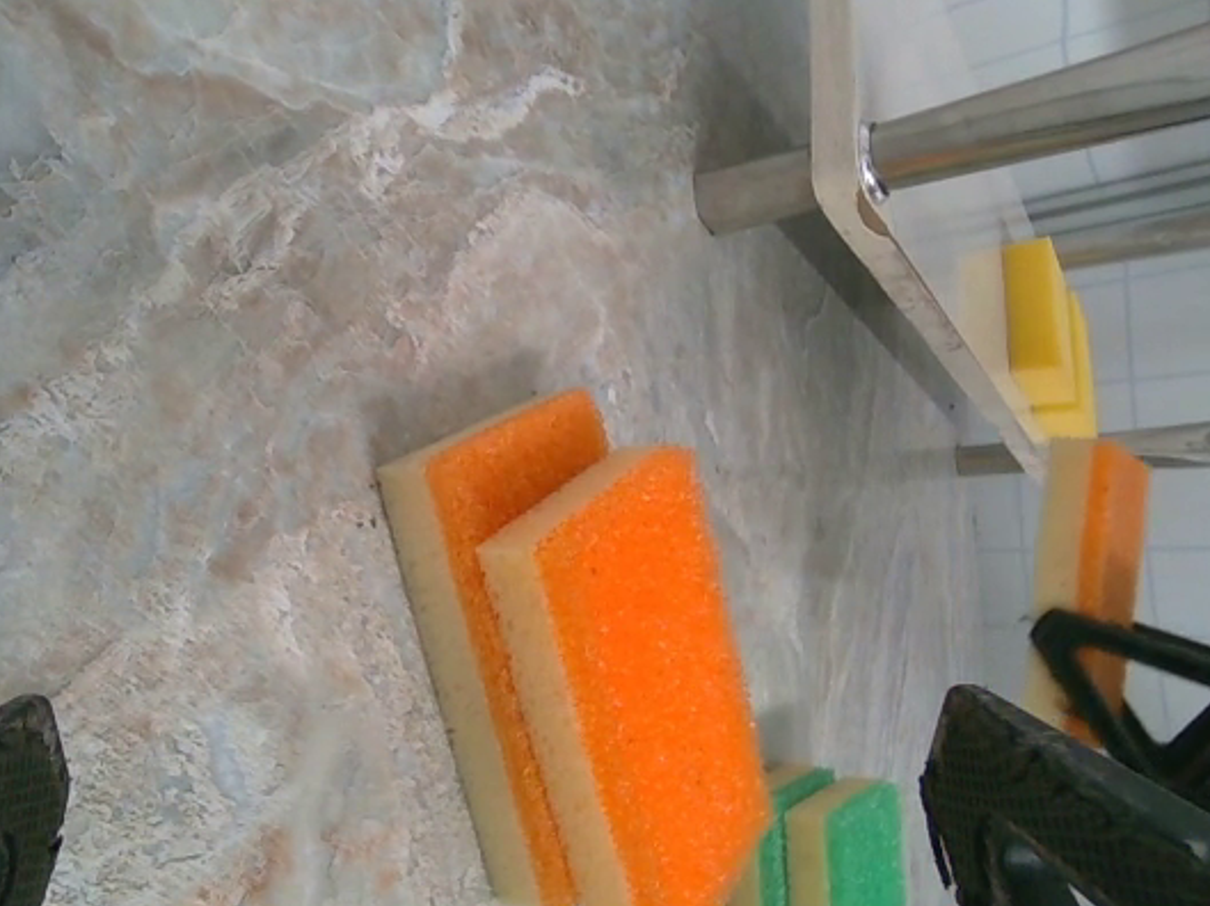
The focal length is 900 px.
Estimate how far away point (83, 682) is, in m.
0.148
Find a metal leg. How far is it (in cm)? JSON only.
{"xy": [1153, 85], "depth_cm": 26.4}
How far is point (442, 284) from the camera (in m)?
0.230
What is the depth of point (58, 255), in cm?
15.2
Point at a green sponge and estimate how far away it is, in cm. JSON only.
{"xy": [847, 891], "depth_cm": 30.4}
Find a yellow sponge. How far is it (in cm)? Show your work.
Location: (1037, 296)
Edges: (1031, 242), (1045, 404)
Size in pixels = √((1045 − 1031)² + (404 − 242)²) = 163 px
True size ≈ 10.1 cm
Depth = focal length × true size / size in pixels = 900 × 10.1 / 163 = 55.8 cm
